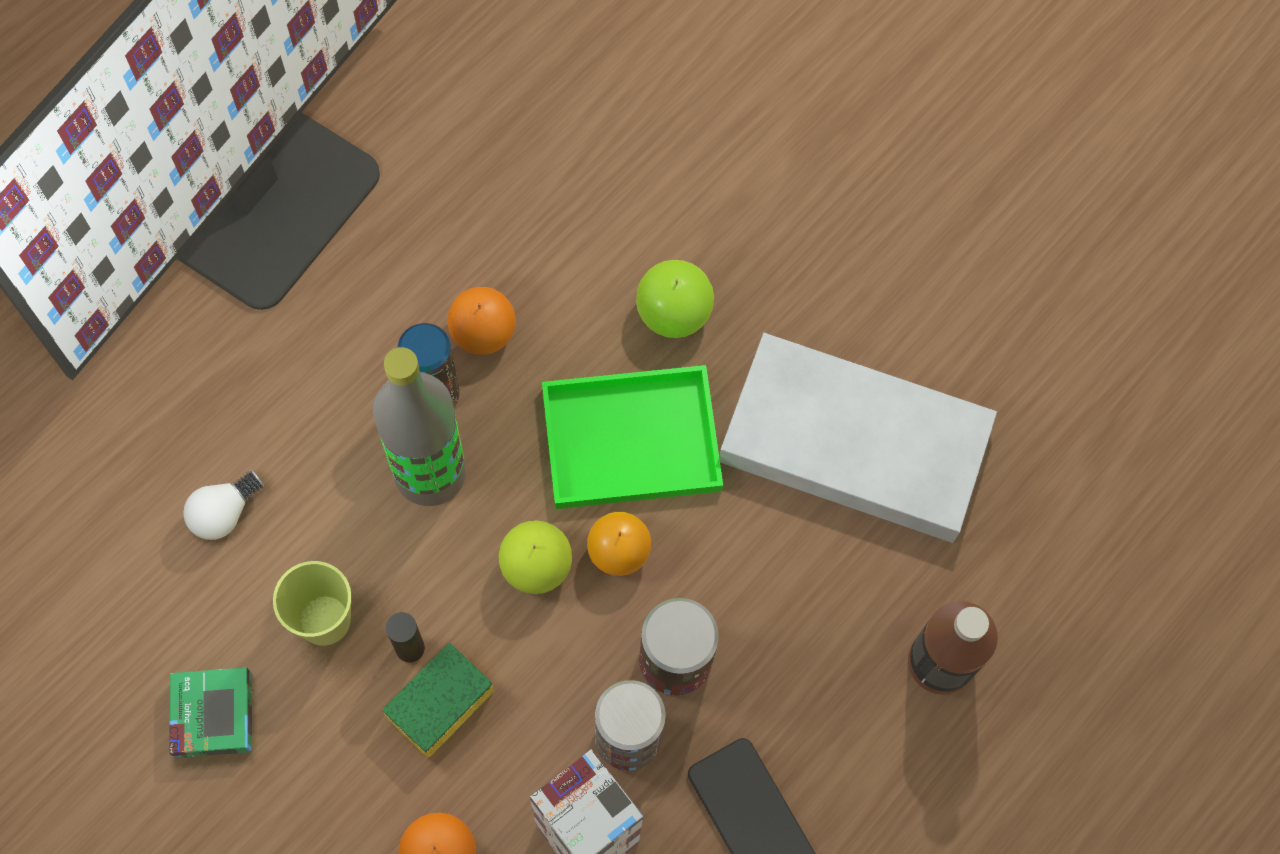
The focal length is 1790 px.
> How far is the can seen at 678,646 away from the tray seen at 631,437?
0.28 m
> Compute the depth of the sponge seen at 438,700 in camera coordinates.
1.76 m
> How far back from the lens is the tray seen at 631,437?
1.89 m
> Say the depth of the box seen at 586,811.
1.57 m
